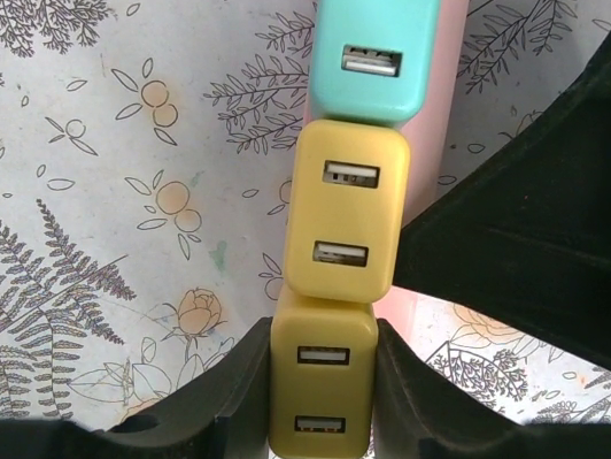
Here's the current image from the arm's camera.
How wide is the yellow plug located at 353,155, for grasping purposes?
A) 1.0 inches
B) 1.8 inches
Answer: A) 1.0 inches
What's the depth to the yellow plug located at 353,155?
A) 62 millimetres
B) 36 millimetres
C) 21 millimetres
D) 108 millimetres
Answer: D) 108 millimetres
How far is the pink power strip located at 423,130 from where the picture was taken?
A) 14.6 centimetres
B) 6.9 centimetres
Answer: A) 14.6 centimetres
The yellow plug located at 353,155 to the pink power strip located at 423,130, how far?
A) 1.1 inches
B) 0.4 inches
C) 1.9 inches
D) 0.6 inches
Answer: C) 1.9 inches
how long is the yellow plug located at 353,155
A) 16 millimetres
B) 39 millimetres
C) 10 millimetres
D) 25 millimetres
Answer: B) 39 millimetres
